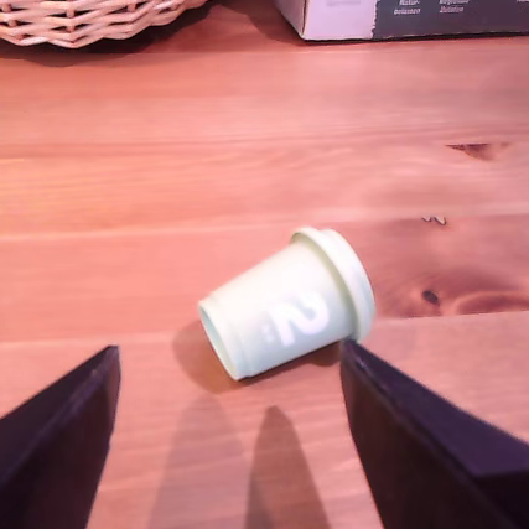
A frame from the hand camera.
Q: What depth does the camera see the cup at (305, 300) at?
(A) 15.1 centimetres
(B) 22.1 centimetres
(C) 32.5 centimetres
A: A
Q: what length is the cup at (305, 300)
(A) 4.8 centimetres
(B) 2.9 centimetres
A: A
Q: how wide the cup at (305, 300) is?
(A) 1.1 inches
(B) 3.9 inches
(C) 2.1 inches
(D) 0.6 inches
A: A
